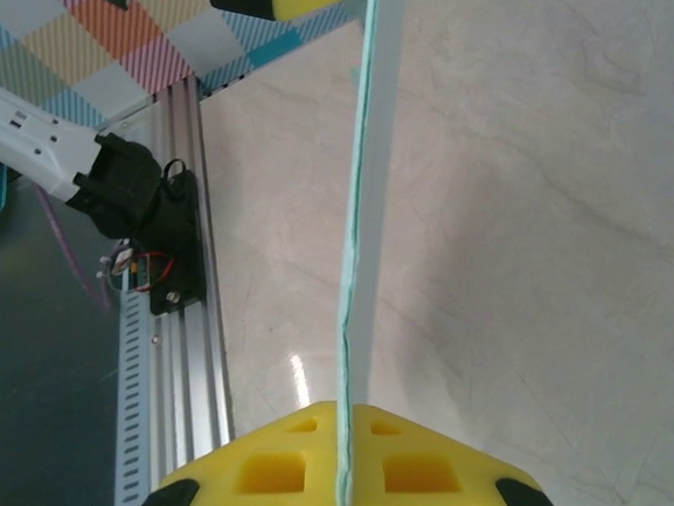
point 111,113 camera distance (centimeters) = 76
point 500,15 depth value (centimeters) = 54
point 1,479 distance from viewpoint (centimeters) = 49
